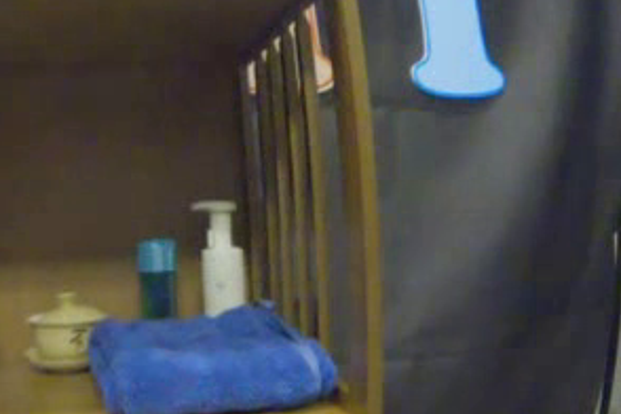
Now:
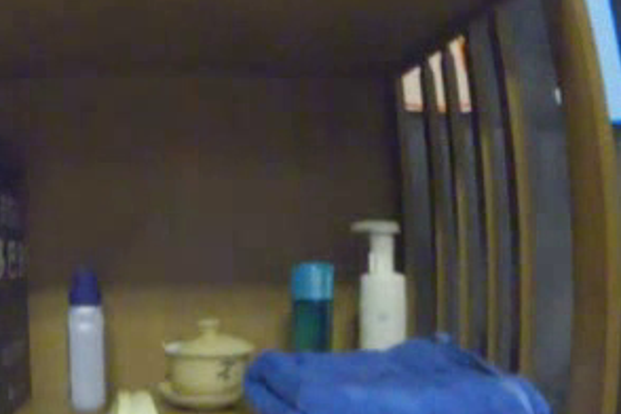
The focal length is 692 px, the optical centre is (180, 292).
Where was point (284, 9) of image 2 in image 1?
[113, 20]
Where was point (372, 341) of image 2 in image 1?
[212, 307]
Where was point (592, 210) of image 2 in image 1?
[356, 193]
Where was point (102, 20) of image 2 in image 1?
out of view
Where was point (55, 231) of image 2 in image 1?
out of view
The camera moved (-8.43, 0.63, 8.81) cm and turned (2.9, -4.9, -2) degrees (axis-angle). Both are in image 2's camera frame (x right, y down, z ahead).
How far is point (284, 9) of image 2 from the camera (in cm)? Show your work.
Same point in image 1: (113, 20)
Lens distortion: too large to triangulate
Depth: about 50.8 cm
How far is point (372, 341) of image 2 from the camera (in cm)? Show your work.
Same point in image 1: (212, 307)
Lens distortion: too large to triangulate
Depth: about 61.3 cm
